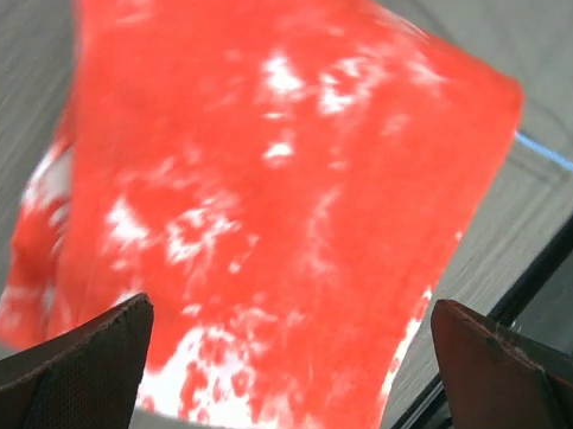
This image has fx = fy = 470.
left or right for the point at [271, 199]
left
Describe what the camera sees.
A bright red, shiny sheet or packet with white glare patches fills most of the view, lying on a grey surface. Dark gripper fingers reach in from the lower left and lower right. A thin blue strip and a black object can be seen on the right.
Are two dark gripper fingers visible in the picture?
Yes, near the bottom corners.
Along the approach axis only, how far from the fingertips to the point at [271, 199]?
around 101 mm
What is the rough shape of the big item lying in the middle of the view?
Roughly rectangular, with a rounded corner.
